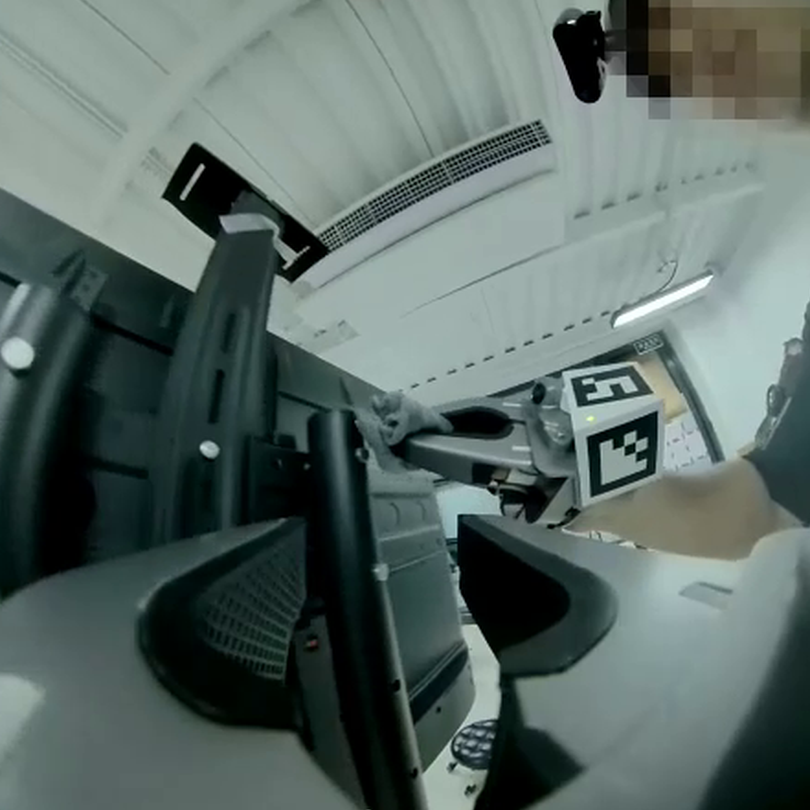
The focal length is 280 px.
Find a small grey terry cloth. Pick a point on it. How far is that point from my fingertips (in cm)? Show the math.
Where the fingertips would meet: pixel (401, 512), depth ≈ 11.0 cm
Small grey terry cloth: pixel (393, 416), depth ≈ 20.3 cm
Ahead = object depth - fingertip depth = 20.3 - 11.0 = 9.3 cm
Right of the fingertips ≈ 0.0 cm
Down from the fingertips ≈ -3.0 cm
Distance = √(ahead² + right² + down²) = √(9.3² + 0.0² + (-3.0)²) = 9.8 cm
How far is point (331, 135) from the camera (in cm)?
101.5
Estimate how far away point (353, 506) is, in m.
0.20
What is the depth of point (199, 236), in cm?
130.8
